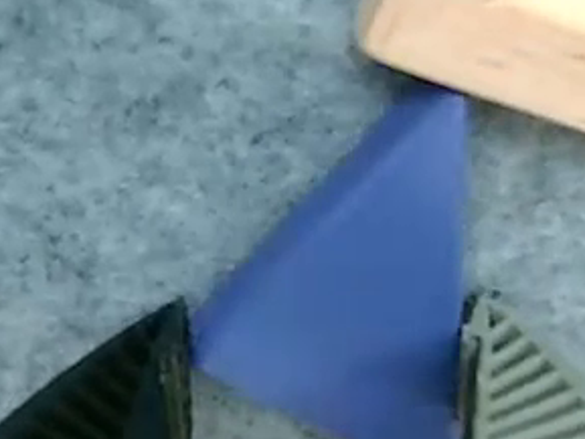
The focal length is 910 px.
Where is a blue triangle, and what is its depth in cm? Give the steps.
Position in the image: (353, 300)
Edges: (230, 277), (464, 289)
Size in pixels = sqrt((464 - 230)^2 + (289 - 277)^2) = 234 px
Physical size: about 2.9 cm
Distance from the camera = focal length * physical size / size in pixels = 910 * 2.9 / 234 = 11.3 cm
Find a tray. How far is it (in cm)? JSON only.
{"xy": [577, 96], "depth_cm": 9.2}
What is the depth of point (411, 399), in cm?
12.0
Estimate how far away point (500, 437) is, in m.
0.096
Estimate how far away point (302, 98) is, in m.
0.102
